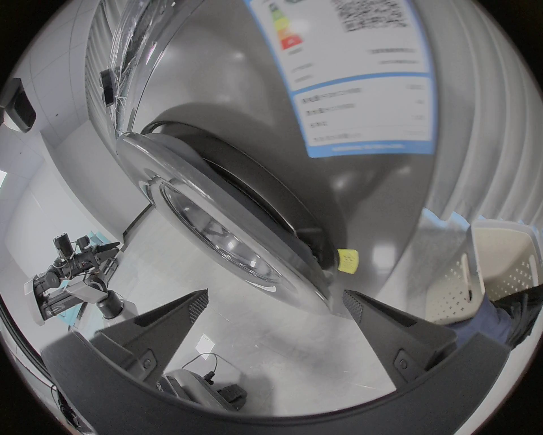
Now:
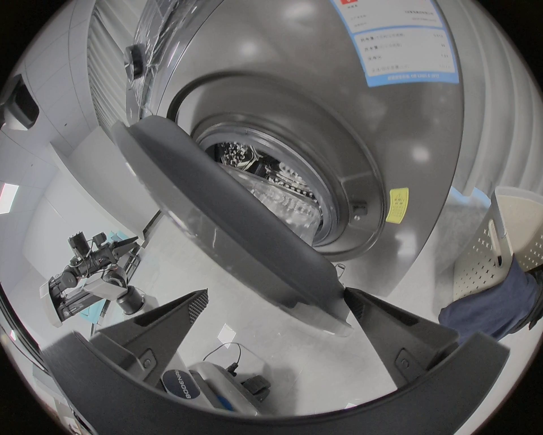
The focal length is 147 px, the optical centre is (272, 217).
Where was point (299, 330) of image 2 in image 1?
[273, 344]
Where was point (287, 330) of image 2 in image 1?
[261, 344]
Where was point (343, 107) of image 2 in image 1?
[285, 177]
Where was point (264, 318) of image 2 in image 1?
[240, 331]
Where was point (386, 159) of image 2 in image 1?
[332, 225]
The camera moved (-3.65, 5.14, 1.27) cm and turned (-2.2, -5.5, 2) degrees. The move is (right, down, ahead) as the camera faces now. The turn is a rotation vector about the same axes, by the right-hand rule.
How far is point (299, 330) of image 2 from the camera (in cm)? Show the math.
In image 1: (273, 344)
Lens distortion: too large to triangulate
Estimated depth ≈ 48.6 cm
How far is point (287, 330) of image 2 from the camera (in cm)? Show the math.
In image 1: (261, 344)
Lens distortion: too large to triangulate
Estimated depth ≈ 50.7 cm
